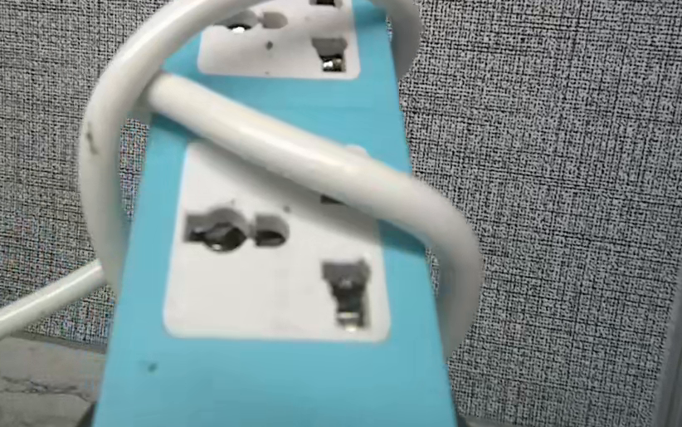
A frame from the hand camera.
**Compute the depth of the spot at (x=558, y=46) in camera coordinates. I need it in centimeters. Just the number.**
52.3

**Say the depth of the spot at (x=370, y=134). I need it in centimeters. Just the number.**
9.9

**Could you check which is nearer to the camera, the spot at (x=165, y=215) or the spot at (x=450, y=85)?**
spot at (x=165, y=215)

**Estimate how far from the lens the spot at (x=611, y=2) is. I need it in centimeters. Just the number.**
50.8

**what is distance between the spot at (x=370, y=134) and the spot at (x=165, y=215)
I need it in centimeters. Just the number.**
3.8

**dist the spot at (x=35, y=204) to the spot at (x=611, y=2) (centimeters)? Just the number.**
64.6

